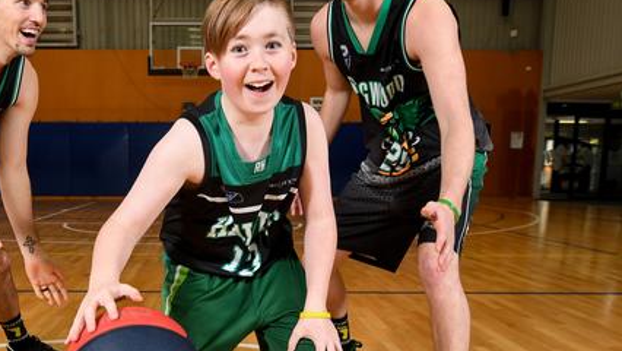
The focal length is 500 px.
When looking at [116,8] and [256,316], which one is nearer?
[256,316]

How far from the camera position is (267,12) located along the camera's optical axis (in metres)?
1.43

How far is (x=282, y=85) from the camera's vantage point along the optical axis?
1499 mm

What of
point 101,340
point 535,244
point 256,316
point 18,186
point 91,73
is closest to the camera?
point 101,340

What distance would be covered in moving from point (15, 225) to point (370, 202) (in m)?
1.65

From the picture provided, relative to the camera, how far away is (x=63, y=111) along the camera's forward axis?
1187 cm

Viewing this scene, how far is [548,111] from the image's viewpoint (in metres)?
14.3

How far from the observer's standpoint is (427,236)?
203cm

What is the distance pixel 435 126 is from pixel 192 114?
118 centimetres

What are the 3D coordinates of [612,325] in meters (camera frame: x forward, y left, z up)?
(3.75, -2.03, -1.01)

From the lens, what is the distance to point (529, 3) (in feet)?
44.6

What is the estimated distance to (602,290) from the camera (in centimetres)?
470

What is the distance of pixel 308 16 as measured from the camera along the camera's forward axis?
12.5m

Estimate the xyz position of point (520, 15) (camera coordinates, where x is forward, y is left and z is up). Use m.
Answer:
(13.61, -5.39, 4.18)

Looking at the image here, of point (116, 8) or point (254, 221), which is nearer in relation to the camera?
point (254, 221)

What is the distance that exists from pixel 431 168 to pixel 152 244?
16.0 ft

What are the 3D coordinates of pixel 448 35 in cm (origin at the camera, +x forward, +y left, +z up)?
(197, -52, 54)

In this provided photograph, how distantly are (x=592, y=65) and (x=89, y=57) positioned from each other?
470 inches

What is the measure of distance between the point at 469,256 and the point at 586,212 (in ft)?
20.9

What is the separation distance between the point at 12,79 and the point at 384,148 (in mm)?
1765

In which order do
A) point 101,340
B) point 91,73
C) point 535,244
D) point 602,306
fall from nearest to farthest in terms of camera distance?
point 101,340
point 602,306
point 535,244
point 91,73

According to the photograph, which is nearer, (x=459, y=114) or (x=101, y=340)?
(x=101, y=340)

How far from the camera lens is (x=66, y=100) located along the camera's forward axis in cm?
1187
